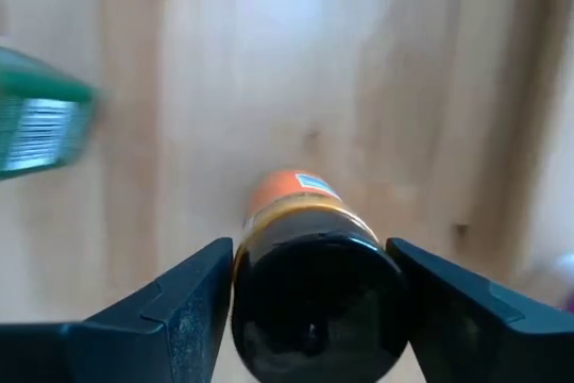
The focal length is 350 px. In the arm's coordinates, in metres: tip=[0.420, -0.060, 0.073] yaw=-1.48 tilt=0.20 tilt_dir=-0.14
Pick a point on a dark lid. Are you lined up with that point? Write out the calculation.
Dark lid: pixel (320, 314)
Spot straight below the gripper: (311, 251)
Error right in the picture ≈ -0.002 m
Error up in the picture ≈ -0.005 m
Picture right, in the arm's axes = (cos(yaw), sin(yaw)) = (cos(-1.48), sin(-1.48)) = (0.091, -0.996)
Picture up, in the arm's axes = (-sin(yaw), cos(yaw)) = (0.996, 0.091)
Move = error right × picture right + error up × picture up = -0.002 × (0.091, -0.996) + (-0.005) × (0.996, 0.091) = (-0.005, 0.002) m
New position = tip + move = (0.420, -0.060) + (-0.005, 0.002) = (0.415, -0.058) m
Length of the move = √((-0.005)² + 0.002²) = 0.005 m
Lined up (within 0.02 m)? 0.005 < 0.02, so yes
